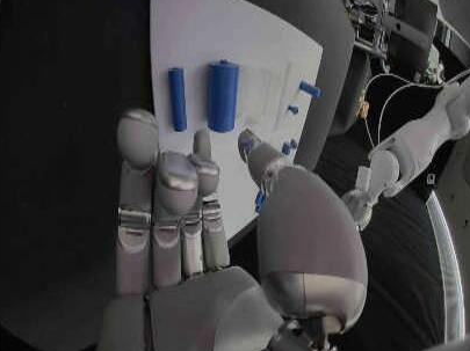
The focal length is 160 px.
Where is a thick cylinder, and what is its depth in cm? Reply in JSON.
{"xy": [223, 94], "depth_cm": 14.5}
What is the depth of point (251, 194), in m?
0.34
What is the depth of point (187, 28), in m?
0.12
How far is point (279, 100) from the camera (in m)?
0.25
